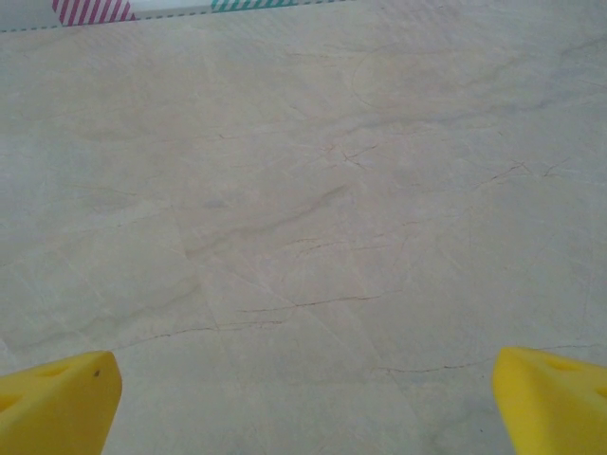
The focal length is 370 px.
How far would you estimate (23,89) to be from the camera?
1.042 feet

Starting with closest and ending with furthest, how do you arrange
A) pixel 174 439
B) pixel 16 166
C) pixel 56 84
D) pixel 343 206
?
pixel 174 439, pixel 343 206, pixel 16 166, pixel 56 84

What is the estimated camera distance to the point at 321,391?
5.85 inches

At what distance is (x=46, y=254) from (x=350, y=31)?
11.22 inches

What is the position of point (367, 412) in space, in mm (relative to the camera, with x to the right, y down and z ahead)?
(26, 71, 142)

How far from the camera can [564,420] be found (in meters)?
0.069

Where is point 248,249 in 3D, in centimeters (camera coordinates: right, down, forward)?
(-2.6, 1.1, 19.4)

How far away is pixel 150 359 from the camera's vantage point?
0.536 ft

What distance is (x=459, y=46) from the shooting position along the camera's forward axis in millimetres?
289

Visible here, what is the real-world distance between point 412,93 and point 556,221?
0.418ft

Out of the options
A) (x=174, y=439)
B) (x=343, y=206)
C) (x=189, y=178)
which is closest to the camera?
(x=174, y=439)

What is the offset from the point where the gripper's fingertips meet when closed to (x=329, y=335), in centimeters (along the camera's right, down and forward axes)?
(1.2, 1.1, 6.9)

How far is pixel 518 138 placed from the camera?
0.729 ft

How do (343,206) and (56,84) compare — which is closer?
(343,206)

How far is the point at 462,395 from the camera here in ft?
0.467

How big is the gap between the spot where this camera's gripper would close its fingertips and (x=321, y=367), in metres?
0.066

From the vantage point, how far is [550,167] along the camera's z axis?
0.678 ft

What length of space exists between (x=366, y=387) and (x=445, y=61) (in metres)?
0.246

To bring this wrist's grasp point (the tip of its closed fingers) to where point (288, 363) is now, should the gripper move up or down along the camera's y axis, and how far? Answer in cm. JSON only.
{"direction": "down", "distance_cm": 2.2}

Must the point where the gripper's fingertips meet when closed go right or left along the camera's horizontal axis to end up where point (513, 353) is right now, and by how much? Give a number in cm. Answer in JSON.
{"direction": "right", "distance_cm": 4.8}

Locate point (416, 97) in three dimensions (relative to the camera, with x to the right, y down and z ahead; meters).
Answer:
(0.081, -0.091, 0.256)

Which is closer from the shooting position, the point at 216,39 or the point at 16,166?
the point at 16,166

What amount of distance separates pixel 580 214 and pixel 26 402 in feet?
0.749

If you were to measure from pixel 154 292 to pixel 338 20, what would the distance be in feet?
0.945

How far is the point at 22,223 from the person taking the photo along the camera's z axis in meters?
0.222

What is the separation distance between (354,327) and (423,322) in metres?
0.030

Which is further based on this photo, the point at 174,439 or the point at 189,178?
the point at 189,178
